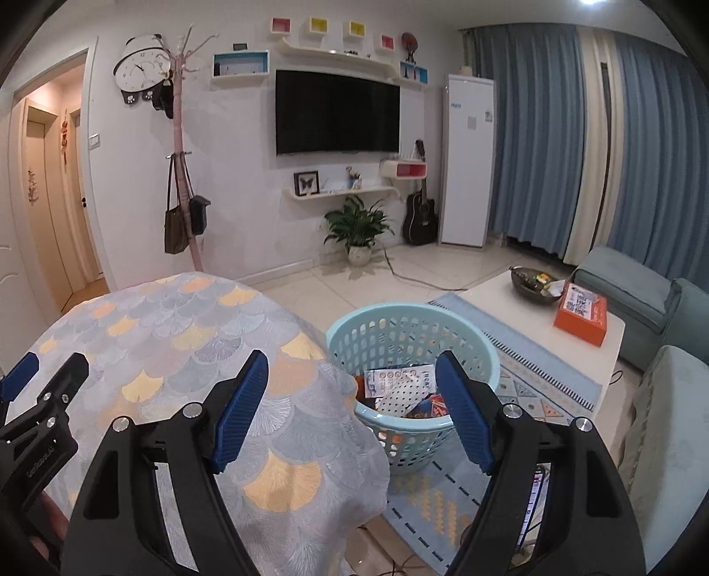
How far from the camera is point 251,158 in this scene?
5.113 feet

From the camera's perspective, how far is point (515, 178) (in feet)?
7.155

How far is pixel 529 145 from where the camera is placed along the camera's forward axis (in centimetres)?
192.8

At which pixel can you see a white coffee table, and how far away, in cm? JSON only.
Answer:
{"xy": [510, 301], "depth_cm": 94.9}

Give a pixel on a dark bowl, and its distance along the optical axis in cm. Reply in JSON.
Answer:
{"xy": [532, 282], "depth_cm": 96.0}

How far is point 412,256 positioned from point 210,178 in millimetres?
1721

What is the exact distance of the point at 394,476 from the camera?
0.420 meters

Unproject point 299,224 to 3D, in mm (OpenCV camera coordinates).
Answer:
(-403, -470, 1952)

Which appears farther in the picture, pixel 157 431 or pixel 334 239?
pixel 334 239

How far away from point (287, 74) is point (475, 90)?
161.4 centimetres

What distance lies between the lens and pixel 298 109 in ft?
4.951

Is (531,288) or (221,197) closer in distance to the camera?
(531,288)

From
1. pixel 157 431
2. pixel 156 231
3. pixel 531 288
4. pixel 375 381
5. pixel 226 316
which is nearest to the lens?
pixel 157 431

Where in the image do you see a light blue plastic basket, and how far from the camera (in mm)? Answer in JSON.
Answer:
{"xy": [412, 328], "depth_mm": 502}

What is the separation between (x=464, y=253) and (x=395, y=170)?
1.021 metres

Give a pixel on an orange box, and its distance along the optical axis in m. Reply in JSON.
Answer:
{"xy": [581, 313], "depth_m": 0.737}

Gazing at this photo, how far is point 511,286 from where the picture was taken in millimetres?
1055

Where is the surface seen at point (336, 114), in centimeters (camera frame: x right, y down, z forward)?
(-12.5, -124.4, 166.7)

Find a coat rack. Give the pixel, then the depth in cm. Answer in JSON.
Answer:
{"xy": [178, 133], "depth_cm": 105.9}

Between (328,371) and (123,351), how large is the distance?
0.881ft

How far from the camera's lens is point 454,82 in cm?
180.4

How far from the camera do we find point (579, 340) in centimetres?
71.1
